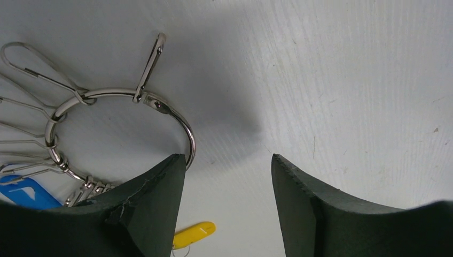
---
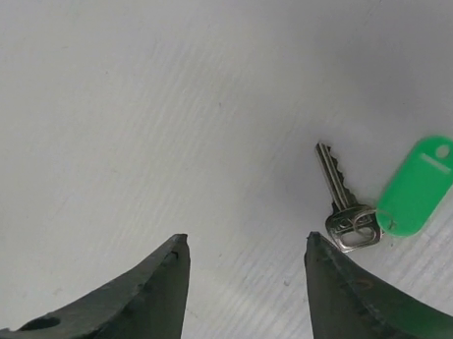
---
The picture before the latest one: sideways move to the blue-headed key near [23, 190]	13.8 cm left
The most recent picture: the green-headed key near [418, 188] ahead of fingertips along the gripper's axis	4.0 cm
